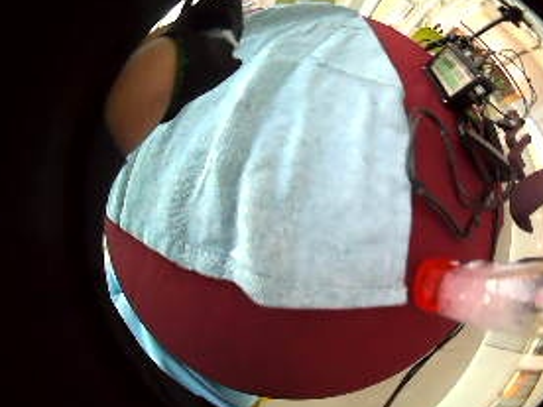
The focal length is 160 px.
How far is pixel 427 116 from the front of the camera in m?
0.111

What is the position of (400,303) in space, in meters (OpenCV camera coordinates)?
(0.097, 0.090, 0.087)

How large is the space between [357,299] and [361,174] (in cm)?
10.3

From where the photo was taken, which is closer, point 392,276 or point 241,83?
point 392,276

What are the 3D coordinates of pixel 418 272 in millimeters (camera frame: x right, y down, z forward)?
(123, 67, 92)

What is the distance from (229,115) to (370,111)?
5.56 inches

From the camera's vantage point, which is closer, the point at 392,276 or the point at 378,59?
the point at 392,276

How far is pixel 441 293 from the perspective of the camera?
0.053m

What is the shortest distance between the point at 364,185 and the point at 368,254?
2.20 inches

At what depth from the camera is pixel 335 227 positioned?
0.364 feet

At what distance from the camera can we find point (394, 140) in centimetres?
11.5

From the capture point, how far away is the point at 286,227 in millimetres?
114

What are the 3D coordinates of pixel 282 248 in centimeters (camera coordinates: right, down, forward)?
(0.6, 3.1, 11.1)

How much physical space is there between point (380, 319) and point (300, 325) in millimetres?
70

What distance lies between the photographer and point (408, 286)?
9.3 centimetres

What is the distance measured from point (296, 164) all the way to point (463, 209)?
0.685 feet

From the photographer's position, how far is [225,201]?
0.410 feet

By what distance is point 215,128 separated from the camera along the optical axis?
0.136m

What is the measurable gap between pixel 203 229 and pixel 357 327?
0.148 meters

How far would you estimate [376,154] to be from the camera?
11.5cm
